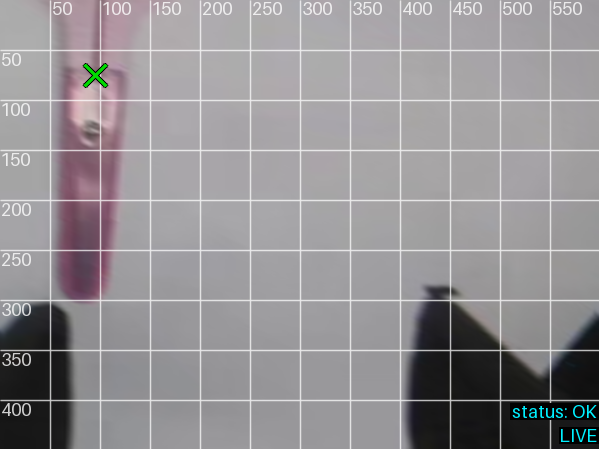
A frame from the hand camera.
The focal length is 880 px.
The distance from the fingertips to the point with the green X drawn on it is 155 mm.
